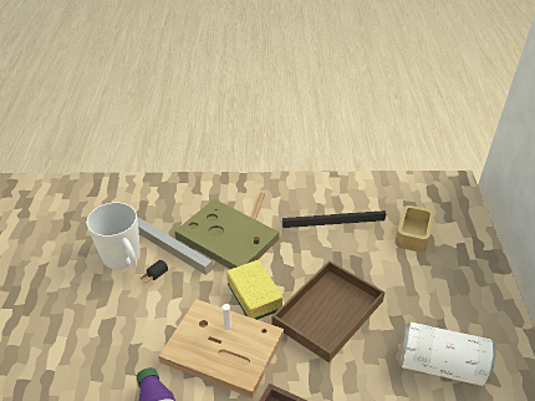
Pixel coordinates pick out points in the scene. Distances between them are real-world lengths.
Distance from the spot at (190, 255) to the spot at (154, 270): 66 millimetres
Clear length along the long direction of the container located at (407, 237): 66 millimetres
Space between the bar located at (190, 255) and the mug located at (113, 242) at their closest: 21 millimetres
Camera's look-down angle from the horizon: 41 degrees
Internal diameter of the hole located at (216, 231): 28 millimetres
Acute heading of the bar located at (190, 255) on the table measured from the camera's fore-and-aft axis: 53 degrees
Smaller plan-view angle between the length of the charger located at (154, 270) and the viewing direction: 41 degrees
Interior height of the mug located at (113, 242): 82 millimetres
